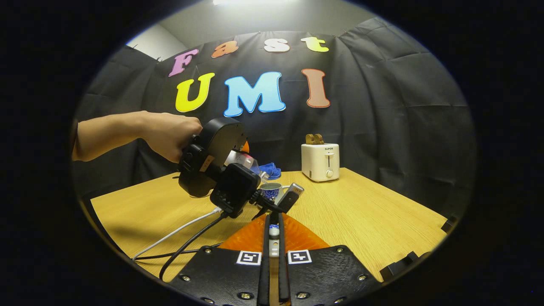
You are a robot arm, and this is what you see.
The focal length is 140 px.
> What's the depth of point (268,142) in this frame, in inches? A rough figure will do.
The camera is 30 inches from point (268,142).
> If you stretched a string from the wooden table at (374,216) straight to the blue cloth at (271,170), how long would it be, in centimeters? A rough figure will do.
It's about 50 centimeters.
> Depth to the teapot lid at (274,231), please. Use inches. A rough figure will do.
Looks like 4 inches.
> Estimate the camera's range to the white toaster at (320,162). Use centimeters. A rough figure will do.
Depth: 51 centimeters.
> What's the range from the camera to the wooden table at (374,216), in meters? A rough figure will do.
Somewhere near 0.21 meters.
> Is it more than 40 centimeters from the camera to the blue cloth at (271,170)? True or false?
true
